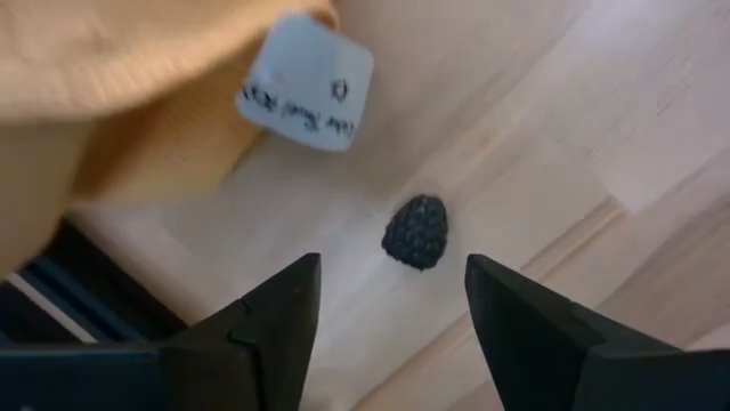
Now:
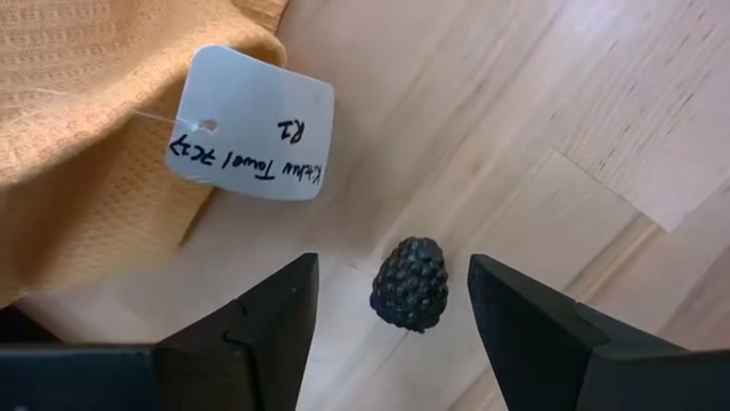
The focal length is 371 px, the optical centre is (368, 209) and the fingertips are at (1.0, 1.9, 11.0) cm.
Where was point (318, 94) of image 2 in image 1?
[362, 62]
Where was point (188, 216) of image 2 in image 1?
[236, 151]
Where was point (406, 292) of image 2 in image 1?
[414, 236]
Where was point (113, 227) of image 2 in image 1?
[172, 154]
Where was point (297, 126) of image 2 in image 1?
[343, 88]
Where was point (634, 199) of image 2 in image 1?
[609, 184]
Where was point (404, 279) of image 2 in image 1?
[413, 226]
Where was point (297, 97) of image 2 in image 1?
[347, 64]
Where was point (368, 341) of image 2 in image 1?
[377, 274]
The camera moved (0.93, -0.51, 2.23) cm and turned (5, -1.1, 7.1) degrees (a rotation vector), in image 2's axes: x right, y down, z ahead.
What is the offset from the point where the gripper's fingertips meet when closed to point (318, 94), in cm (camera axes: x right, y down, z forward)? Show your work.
Same point in image 1: (362, 62)
Lens distortion: small
Corrected for the turn = (362, 62) rotated by (-5, 1.1, -7.1) degrees = (354, 100)
Parallax in x = 354 - 318 = 36 px
Pixels from centre = 354 - 368 = -14 px
Depth = (focal length * move right - pixels from centre * move ahead) / parallax = (371 * 0.93 - (-14) * 2.23) / 36 = (345.03 - (-31.22)) / 36 = 376.25 / 36 = 10.5 cm
Right of the camera = (x - centre x) * depth / focal length = (318 - 368) * 10.5 / 371 = -1.4 cm
Down from the camera = (y - centre y) * depth / focal length = (94 - 209) * 10.5 / 371 = -3.3 cm
From the fingertips = (right, down, depth) - fingertips = (-1.4, -3.3, 10.5) - (1.0, 1.9, 11.0) = (-2.4, -5.2, -0.5) cm
Between the fingers? no
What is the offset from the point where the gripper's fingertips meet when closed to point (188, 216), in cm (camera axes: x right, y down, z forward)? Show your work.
Same point in image 1: (236, 151)
Lens distortion: small
Corrected for the turn = (236, 151) rotated by (-5, 1.1, -7.1) degrees = (241, 200)
Parallax in x = 241 - 188 = 53 px
Pixels from centre = 241 - 368 = -127 px
Depth = (focal length * move right - pixels from centre * move ahead) / parallax = (371 * 0.93 - (-127) * 2.23) / 53 = (345.03 - (-283.21)) / 53 = 628.24 / 53 = 11.9 cm
Right of the camera = (x - centre x) * depth / focal length = (188 - 368) * 11.9 / 371 = -5.8 cm
Down from the camera = (y - centre y) * depth / focal length = (216 - 209) * 11.9 / 371 = 0.2 cm
From the fingertips = (right, down, depth) - fingertips = (-5.8, 0.2, 11.9) - (1.0, 1.9, 11.0) = (-6.8, -1.7, 0.9) cm
Between the fingers? no
